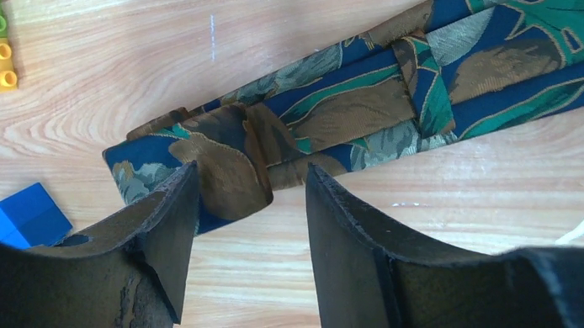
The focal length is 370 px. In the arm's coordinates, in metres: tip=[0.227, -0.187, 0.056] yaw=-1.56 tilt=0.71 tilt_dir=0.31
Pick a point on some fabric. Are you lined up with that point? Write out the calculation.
Fabric: at (485, 60)
Spot straight below the gripper: (255, 167)
Gap right in the picture: about 0.089 m
Gap up in the picture: about 0.046 m
Picture right, in the arm's axes = (cos(yaw), sin(yaw)) = (cos(-1.56), sin(-1.56)) = (0.011, -1.000)
Picture up, in the arm's axes = (-sin(yaw), cos(yaw)) = (1.000, 0.011)
Move = gap right * picture right + gap up * picture up = 0.089 * (0.011, -1.000) + 0.046 * (1.000, 0.011) = (0.047, -0.088) m
New position = tip + move = (0.227, -0.187) + (0.047, -0.088) = (0.274, -0.275) m
Length of the move = sqrt(0.047^2 + (-0.088)^2) = 0.100 m
Lined up (within 0.02 m)? 0.100 >= 0.02, so no
